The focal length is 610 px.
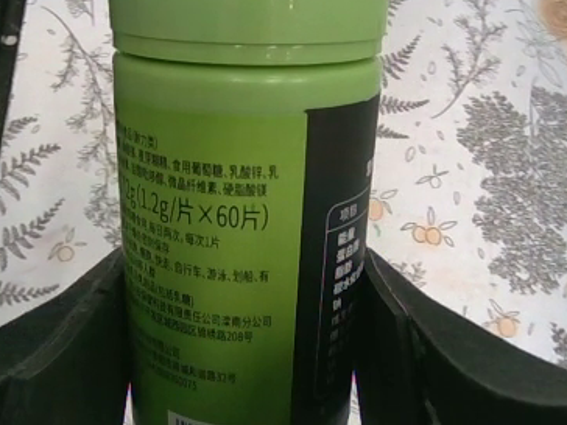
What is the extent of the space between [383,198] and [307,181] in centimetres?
24.5

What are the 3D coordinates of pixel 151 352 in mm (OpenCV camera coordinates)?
(-25, 27, 116)

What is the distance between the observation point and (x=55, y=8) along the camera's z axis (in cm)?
32.7

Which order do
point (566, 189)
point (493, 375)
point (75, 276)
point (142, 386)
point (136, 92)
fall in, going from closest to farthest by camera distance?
point (493, 375) → point (136, 92) → point (142, 386) → point (75, 276) → point (566, 189)

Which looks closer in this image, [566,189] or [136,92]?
[136,92]

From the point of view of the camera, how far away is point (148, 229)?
0.346 feet

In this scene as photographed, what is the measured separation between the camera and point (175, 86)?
9.2cm

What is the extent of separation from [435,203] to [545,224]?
2.65 inches

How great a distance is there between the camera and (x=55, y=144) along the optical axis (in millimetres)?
308

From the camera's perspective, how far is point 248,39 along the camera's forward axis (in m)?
0.088

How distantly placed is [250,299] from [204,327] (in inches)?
0.40

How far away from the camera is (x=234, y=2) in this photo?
0.086m

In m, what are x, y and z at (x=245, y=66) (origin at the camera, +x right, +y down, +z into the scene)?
(-0.006, -0.022, 0.091)

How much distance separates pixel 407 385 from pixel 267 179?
39 mm

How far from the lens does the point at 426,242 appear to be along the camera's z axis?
13.28 inches

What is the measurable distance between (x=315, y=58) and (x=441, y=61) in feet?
0.990

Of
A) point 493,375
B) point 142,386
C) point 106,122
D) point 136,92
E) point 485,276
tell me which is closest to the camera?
point 493,375

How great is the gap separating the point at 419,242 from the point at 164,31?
26.6 centimetres

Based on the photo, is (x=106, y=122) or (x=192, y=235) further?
(x=106, y=122)

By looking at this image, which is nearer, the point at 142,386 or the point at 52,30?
the point at 142,386

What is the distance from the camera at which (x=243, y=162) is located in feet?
0.312

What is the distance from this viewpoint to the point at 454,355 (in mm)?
84

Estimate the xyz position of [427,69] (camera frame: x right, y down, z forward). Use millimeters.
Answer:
(86, -86, 368)
